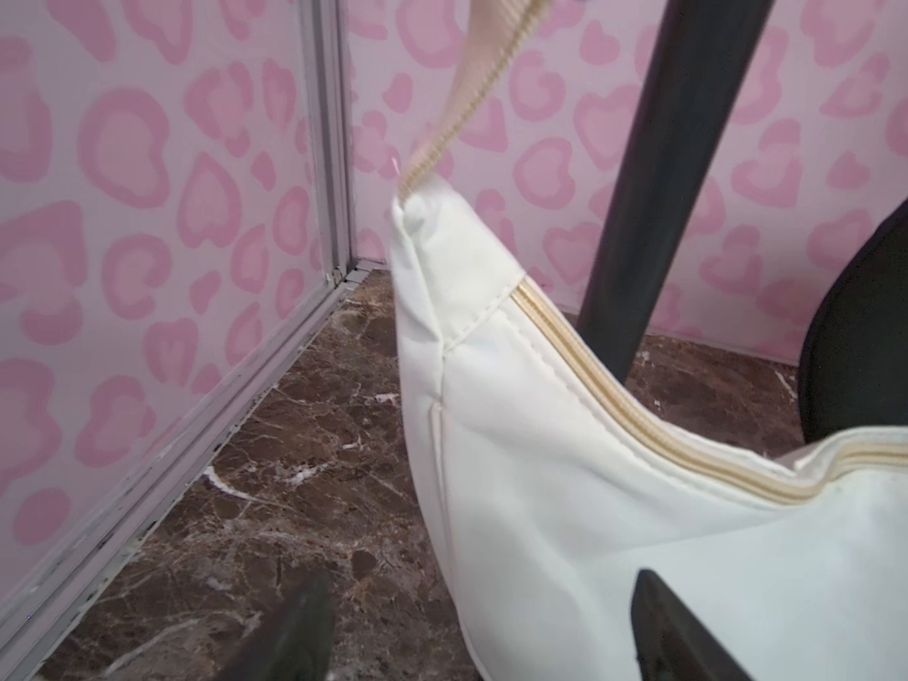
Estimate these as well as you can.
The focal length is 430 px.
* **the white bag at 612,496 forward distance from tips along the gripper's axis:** 0.03 meters
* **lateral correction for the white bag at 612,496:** Right
